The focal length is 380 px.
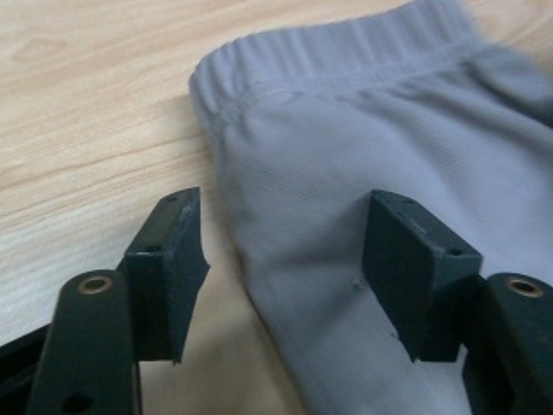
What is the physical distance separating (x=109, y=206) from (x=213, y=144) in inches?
1.63

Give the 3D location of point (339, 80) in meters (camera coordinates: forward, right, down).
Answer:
(0.156, 0.025, -0.052)

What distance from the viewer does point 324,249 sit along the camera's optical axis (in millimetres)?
104

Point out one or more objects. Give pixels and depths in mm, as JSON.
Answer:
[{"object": "trousers", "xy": [405, 146], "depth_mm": 140}, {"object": "elastic waistband", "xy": [334, 52], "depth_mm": 160}]

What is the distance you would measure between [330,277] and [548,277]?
2.89 inches

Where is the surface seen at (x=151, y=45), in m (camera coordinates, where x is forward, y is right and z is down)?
(0.162, -0.056, -0.072)

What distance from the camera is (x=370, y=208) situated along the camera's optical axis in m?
0.099

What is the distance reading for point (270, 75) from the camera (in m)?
0.139

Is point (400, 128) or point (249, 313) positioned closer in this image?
point (249, 313)

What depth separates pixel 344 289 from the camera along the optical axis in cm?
10.1

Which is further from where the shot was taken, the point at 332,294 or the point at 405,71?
the point at 405,71

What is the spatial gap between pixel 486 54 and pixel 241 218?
14.4 centimetres

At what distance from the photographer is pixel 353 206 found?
0.110 metres

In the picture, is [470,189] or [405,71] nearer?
[470,189]

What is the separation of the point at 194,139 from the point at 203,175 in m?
0.017

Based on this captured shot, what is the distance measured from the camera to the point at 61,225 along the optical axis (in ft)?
0.389

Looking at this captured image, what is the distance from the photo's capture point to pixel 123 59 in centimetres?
15.6

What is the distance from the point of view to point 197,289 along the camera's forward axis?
9.0 cm
